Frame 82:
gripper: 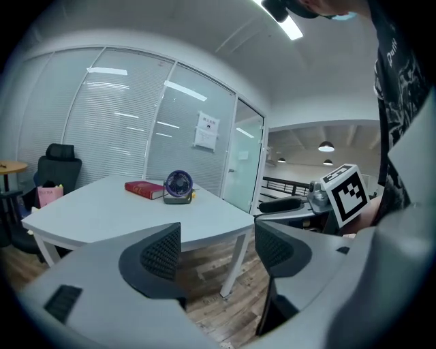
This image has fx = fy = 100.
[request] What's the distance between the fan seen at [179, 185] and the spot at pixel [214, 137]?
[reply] They're about 111cm apart.
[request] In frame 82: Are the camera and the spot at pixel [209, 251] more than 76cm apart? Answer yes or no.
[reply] yes
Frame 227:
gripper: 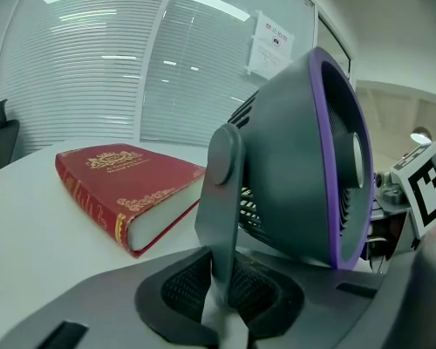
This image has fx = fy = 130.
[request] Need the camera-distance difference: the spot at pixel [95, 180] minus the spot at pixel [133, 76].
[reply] Just about -37cm.
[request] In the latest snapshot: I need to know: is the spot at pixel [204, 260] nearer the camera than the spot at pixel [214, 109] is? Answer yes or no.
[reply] yes
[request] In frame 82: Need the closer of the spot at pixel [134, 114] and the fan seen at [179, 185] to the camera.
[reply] It's the fan seen at [179, 185].
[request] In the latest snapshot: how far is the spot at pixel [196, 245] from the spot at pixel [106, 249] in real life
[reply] roughly 10cm
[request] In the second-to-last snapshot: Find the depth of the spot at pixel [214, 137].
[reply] 147cm from the camera.
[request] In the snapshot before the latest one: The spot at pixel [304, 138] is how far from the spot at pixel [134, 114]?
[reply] About 522cm.
